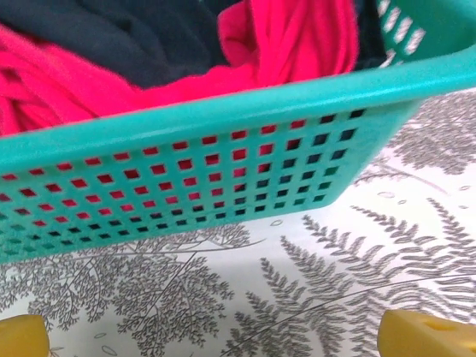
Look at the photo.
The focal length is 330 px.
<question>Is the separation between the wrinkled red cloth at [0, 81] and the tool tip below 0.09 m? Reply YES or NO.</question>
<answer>NO</answer>
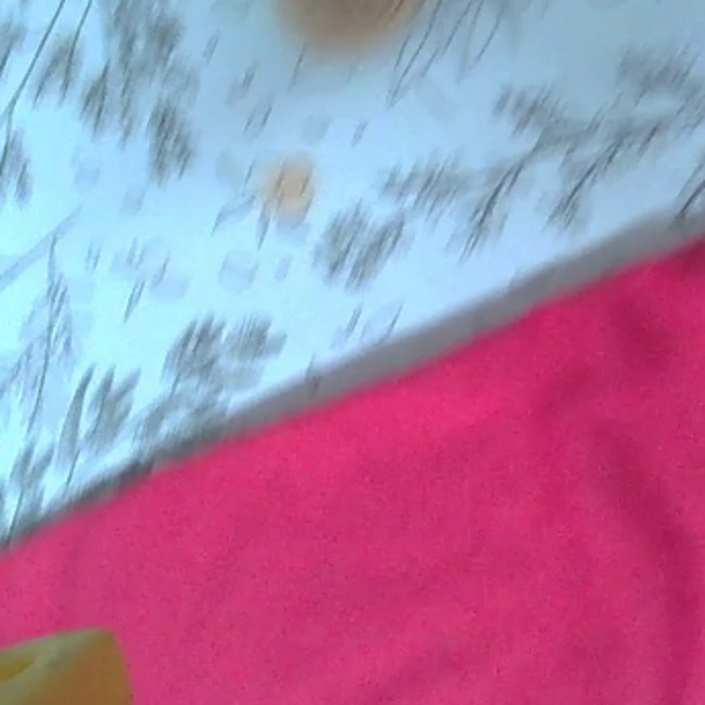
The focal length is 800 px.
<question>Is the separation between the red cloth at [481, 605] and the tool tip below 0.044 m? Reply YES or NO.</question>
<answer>NO</answer>
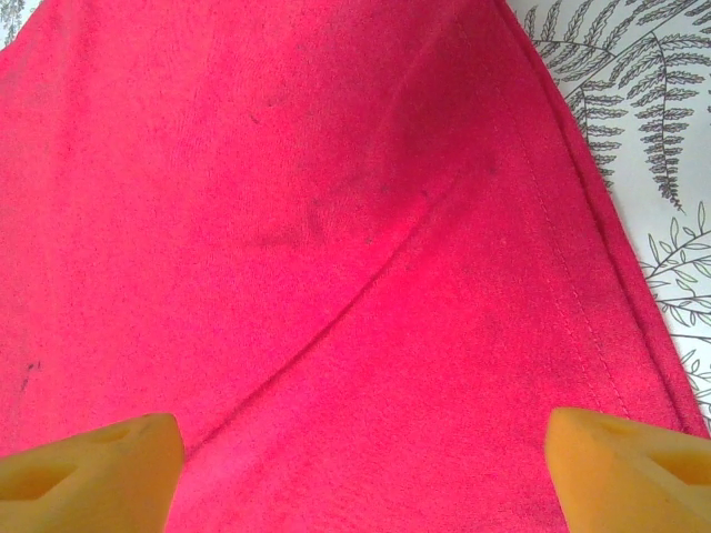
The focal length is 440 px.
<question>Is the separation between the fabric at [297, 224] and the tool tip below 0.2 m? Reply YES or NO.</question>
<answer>YES</answer>
